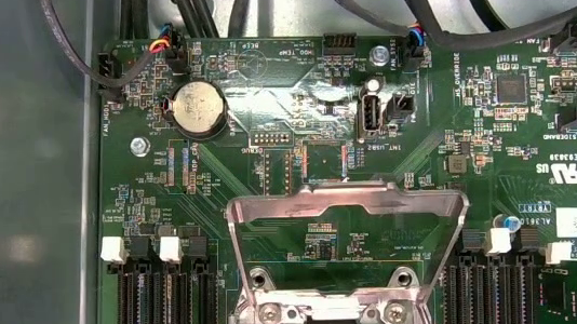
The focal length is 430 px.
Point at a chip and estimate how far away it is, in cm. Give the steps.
Location: (511, 86)
Edges: (496, 89), (525, 89)
Size in pixels = 525 − 496 = 29 px
Real size ≈ 1.2 cm
Distance = focal length × real size ÷ size in pixels = 430 × 1.2 ÷ 29 = 17.8 cm
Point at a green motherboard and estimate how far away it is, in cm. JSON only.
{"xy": [525, 127], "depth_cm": 16.7}
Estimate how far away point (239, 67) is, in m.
0.169
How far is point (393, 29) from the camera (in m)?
0.140
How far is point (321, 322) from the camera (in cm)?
16.0
